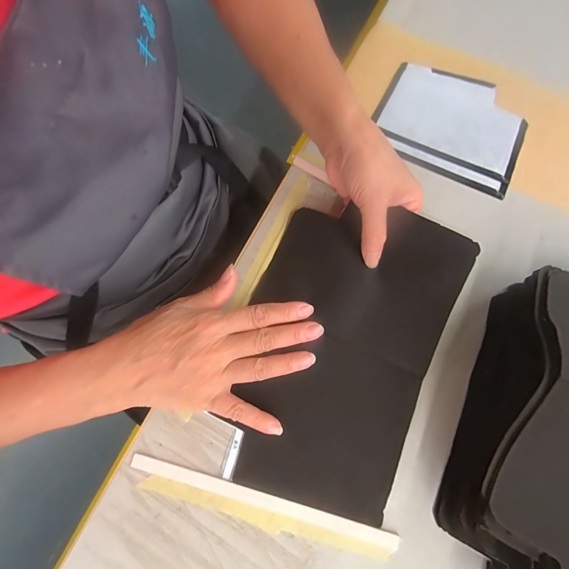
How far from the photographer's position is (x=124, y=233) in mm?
254

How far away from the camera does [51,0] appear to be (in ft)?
0.49

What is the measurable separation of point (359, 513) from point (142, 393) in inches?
7.74

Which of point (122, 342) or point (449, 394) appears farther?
point (449, 394)

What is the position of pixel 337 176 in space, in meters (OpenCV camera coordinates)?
(0.048, -0.099, 0.278)

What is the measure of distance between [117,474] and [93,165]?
0.777ft

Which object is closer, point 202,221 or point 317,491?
point 317,491

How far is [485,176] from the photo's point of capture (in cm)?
34.0

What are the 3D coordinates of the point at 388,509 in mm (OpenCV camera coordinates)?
(83, 181, 243)

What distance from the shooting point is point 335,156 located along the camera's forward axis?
0.876ft

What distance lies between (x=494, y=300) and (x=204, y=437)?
297 millimetres

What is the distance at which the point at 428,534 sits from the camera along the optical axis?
0.24m

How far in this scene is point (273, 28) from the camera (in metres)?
0.27

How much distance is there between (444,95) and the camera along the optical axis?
1.244 feet

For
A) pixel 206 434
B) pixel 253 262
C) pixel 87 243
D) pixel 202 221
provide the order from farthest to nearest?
1. pixel 202 221
2. pixel 253 262
3. pixel 206 434
4. pixel 87 243

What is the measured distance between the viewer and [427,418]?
267 millimetres

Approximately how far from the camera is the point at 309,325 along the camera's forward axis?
266 mm

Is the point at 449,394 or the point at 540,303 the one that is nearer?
the point at 540,303

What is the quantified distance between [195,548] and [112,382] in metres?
0.14

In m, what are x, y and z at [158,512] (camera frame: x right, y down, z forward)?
(-0.100, 0.180, 0.240)

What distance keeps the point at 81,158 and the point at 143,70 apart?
0.08 m

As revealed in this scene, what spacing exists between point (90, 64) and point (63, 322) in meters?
0.27

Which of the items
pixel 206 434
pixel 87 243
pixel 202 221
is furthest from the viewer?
pixel 202 221
